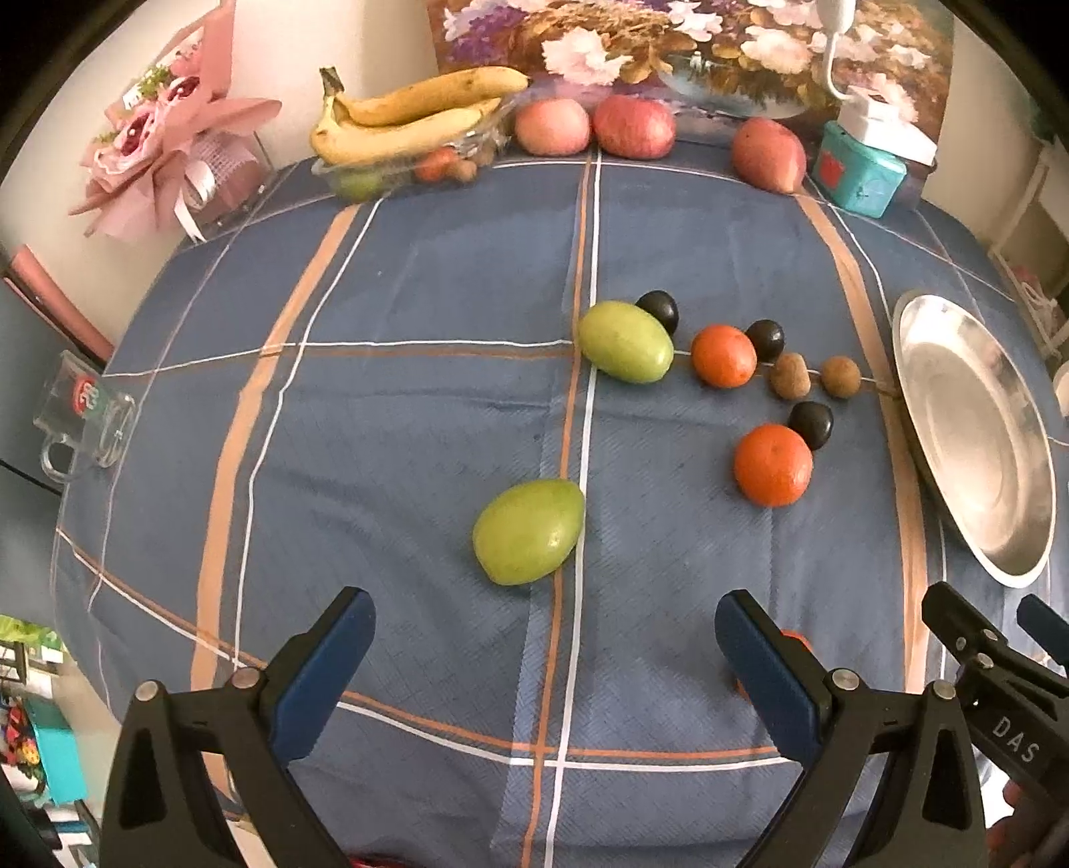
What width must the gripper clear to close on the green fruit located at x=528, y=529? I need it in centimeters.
around 5 cm
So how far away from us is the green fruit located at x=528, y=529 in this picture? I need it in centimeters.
around 16 cm
